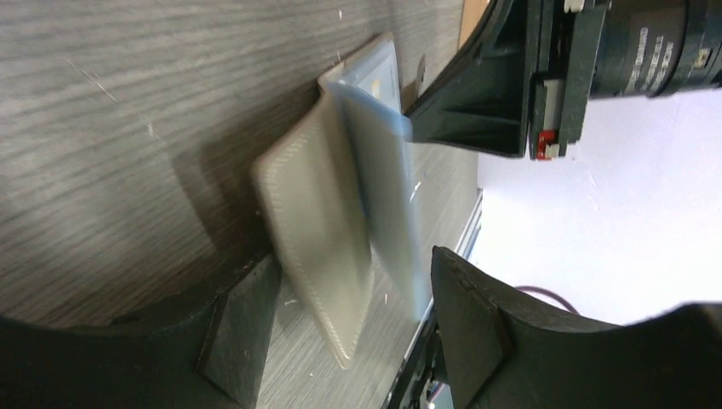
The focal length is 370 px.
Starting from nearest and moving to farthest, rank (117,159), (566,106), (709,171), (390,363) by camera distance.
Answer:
(117,159), (566,106), (390,363), (709,171)

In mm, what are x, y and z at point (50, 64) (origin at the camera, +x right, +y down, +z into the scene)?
(-67, -31, 78)

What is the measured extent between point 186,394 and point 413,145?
248 mm

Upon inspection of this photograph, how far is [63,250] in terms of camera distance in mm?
85

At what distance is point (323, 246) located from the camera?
0.14 m

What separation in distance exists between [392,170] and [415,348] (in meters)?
0.28

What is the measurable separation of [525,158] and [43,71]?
1.936 ft

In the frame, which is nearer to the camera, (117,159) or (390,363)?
(117,159)

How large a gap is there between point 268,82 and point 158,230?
67mm

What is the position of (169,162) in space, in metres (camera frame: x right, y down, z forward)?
(-0.055, -0.013, 0.106)

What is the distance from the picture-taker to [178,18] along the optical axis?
0.336 feet

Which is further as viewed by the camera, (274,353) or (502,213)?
(502,213)

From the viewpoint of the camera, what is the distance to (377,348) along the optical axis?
27.9 centimetres

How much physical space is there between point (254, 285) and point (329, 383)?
13.4 centimetres

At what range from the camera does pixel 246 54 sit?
0.13 meters

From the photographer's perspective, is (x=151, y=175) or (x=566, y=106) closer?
(x=151, y=175)

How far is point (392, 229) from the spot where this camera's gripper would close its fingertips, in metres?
0.02

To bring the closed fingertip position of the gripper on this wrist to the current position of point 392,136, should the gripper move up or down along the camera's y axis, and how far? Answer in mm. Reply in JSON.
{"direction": "up", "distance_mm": 42}

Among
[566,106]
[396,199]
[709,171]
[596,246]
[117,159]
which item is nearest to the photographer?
[117,159]

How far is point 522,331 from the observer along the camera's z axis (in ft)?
0.21

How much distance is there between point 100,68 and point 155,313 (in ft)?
0.19

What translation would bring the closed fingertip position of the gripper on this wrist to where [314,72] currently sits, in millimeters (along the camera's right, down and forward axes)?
(-18, -77, 13)

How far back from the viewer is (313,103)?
0.539ft

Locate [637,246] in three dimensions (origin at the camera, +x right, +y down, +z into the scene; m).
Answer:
(0.418, 0.060, 0.550)

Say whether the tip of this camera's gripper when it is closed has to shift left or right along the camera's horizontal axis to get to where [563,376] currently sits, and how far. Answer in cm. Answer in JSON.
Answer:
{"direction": "right", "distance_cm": 3.3}

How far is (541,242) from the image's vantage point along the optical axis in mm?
623

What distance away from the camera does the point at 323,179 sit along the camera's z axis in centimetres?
14.1
